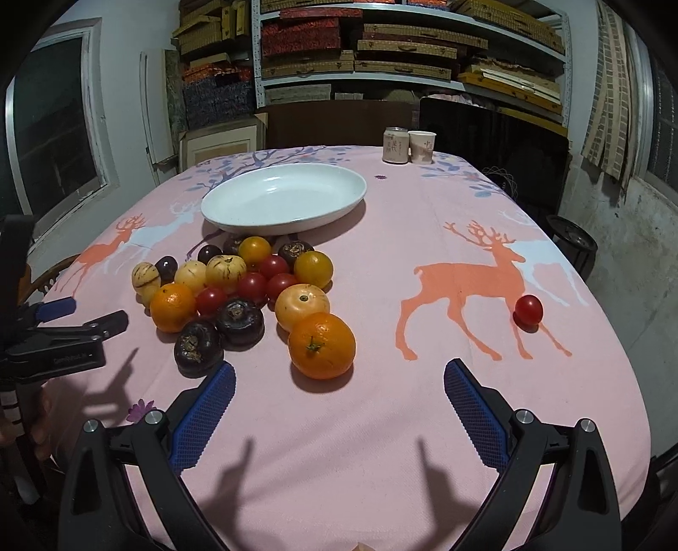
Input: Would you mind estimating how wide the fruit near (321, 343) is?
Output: Approx. 1.7 inches
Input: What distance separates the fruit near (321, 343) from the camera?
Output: Approx. 6.2 inches
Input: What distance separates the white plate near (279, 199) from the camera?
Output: Approx. 15.9 inches
